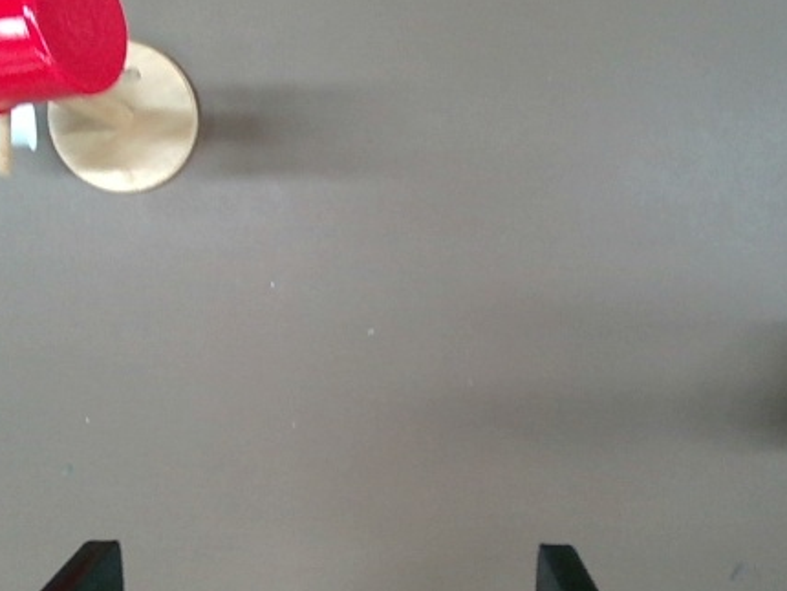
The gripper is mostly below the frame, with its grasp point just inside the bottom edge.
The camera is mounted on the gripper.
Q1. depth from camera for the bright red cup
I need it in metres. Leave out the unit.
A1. 0.305

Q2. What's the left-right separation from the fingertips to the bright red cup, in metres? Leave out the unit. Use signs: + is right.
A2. -0.149

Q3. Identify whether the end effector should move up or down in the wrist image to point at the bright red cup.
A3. up

